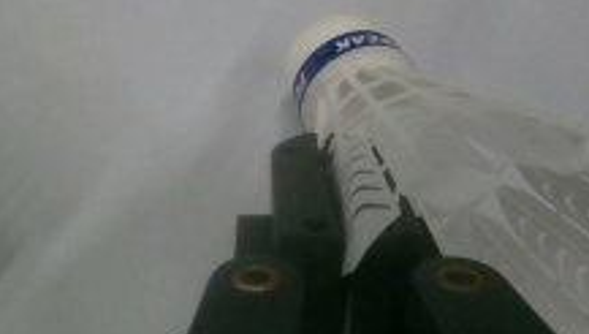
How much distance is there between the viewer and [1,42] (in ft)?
0.414

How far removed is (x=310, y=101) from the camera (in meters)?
0.106

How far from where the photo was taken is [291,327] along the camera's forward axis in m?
0.062

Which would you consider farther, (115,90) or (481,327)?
(115,90)

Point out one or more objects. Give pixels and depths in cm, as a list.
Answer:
- cap (340, 55): 10.2 cm

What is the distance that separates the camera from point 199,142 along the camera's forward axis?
0.128 meters

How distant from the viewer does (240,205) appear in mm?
124

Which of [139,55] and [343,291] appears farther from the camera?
[139,55]

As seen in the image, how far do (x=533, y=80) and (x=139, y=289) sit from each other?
0.124m

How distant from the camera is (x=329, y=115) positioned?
10.0 centimetres

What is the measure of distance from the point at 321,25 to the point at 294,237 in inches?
1.90

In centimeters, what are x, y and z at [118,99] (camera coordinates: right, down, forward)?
(-3.9, -1.5, 12.8)

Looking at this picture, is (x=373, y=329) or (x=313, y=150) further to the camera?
(x=313, y=150)

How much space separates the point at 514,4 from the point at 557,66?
0.025 meters

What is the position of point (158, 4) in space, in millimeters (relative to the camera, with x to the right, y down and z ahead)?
(-34, -41, 145)

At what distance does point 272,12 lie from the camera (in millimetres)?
155

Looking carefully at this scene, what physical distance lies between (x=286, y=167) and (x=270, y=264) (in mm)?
24

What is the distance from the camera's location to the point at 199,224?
11.8cm
